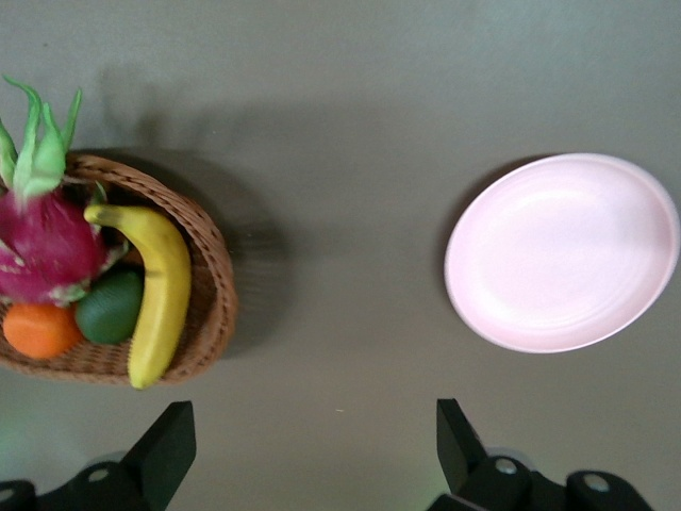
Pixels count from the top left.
Give me the side offset to the pink plate at <564, 250>, measured from the fingertips.
A. left 22 cm B. right 22 cm
=> B
What move do the gripper fingers need, in their own frame, to reach the banana at <150, 231>?
A. right 16 cm / up 6 cm / forward 21 cm B. right 16 cm / down 6 cm / forward 21 cm C. left 16 cm / down 6 cm / forward 21 cm D. left 16 cm / up 6 cm / forward 21 cm
=> D
how far is the wicker basket at <90, 362> in front of gripper along the direction its pointing
A. 28 cm B. 80 cm C. 136 cm D. 47 cm
=> A
